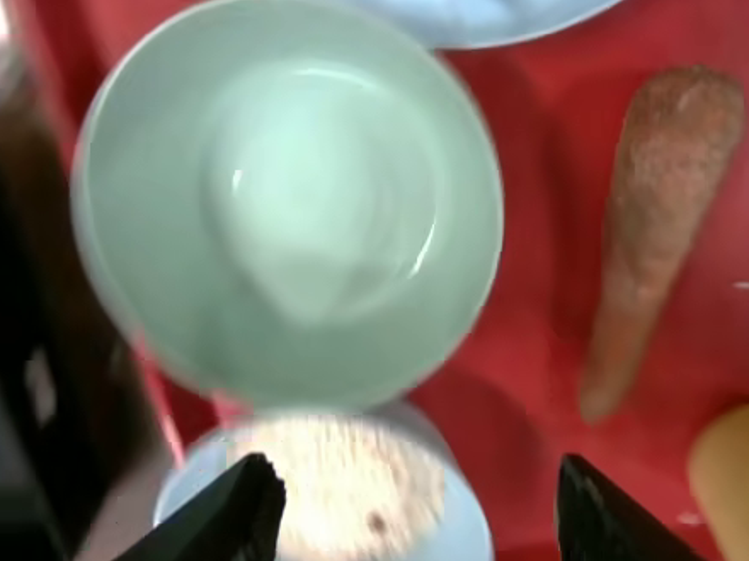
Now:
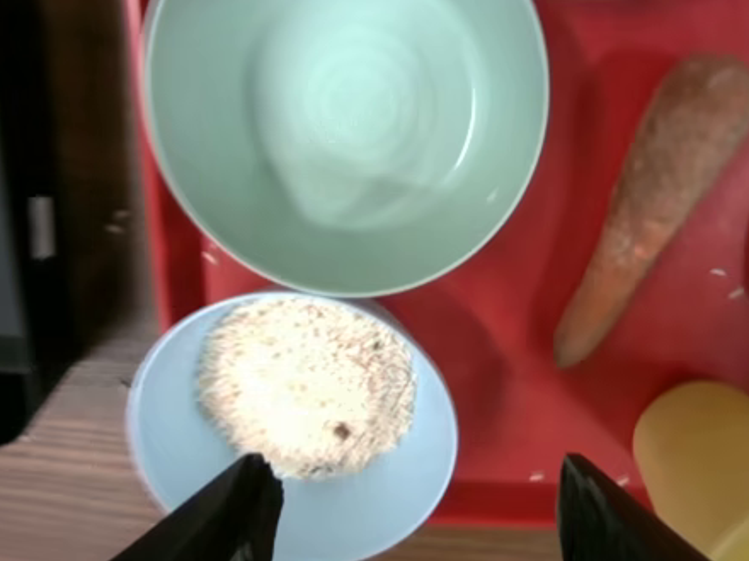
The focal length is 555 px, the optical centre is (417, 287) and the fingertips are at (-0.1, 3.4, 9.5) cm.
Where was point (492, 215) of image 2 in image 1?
[476, 284]
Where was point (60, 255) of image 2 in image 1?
[66, 408]
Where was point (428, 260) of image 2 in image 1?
[425, 342]
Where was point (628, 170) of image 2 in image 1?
[614, 209]
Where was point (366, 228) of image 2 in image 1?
[356, 318]
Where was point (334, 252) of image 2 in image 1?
[330, 350]
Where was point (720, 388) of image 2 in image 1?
out of view
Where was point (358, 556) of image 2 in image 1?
out of view
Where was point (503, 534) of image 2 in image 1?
out of view
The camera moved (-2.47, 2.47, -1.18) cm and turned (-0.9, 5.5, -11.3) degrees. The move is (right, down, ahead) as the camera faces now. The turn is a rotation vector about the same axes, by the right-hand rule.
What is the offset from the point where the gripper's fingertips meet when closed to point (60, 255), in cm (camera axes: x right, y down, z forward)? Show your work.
Match in image 1: (66, 408)
Lens distortion: small
Corrected for the turn = (66, 408) rotated by (0.9, -5.5, 11.3) degrees = (-30, 326)
Shift in x = -30 - 60 = -90 px
Pixels from centre = -30 - 417 = -447 px
Depth = (focal length × move right - pixels from centre × move ahead) / shift = (555 × (-2.47) - (-447) × (-1.18)) / (-90) = (-1370.85 - 527.46) / (-90) = -1898.31 / (-90) = 21.1 cm
Right of the camera ≈ -13.8 cm
Down from the camera ≈ -1.2 cm
Offset = (right, down, depth) - fingertips = (-13.8, -1.2, 21.1) - (-0.1, 3.4, 9.5) = (-13.7, -4.6, 11.6) cm
Between the fingers? no
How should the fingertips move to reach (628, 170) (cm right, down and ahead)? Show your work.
Match in image 1: (614, 209)
Lens distortion: small
Corrected for the turn = (614, 209) rotated by (0.9, -5.5, 11.3) degrees = (568, 236)
Shift in y = 236 - 170 = 66 px
Pixels from centre = 236 - 287 = -51 px
Depth = (focal length × move down - pixels from centre × move ahead) / shift = (555 × 2.47 - (-51) × (-1.18)) / 66 = (1370.85 - 60.18) / 66 = 1310.67 / 66 = 19.9 cm
Right of the camera = (x - centre x) × depth / focal length = (628 - 417) × 19.9 / 555 = 7.6 cm
Down from the camera = (y - centre y) × depth / focal length = (170 - 287) × 19.9 / 555 = -4.2 cm
Offset = (right, down, depth) - fingertips = (7.6, -4.2, 19.9) - (-0.1, 3.4, 9.5) = (7.7, -7.6, 10.4) cm
Between the fingers? no
